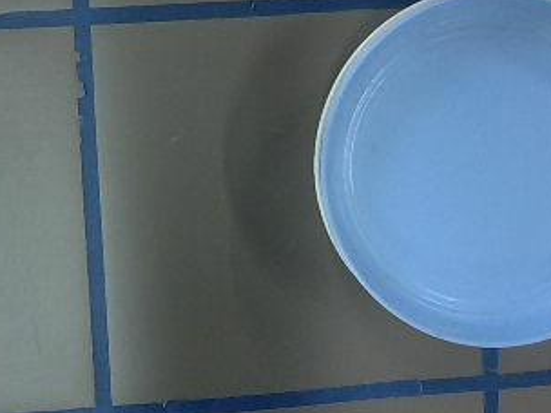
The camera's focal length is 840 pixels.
1. What depth does the camera see the spot at (x=354, y=113) at?
1) 0.501 m
2) 0.246 m
1
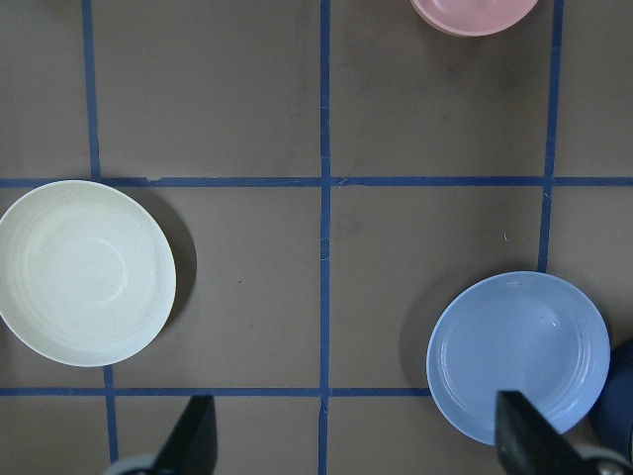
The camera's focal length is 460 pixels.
2. What depth does the camera see the spot at (x=309, y=112) at?
1) 1.023 m
2) 0.483 m
2
